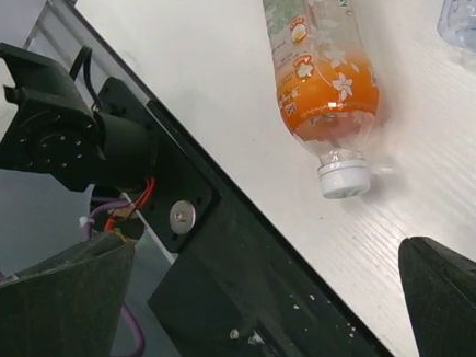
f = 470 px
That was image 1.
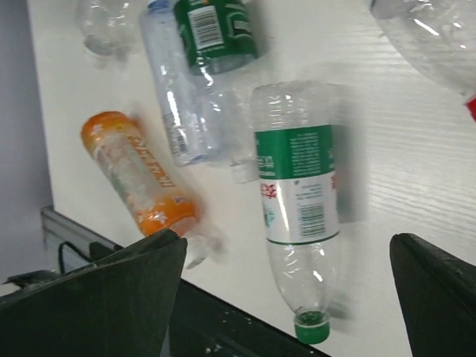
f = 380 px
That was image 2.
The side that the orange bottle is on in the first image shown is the right.
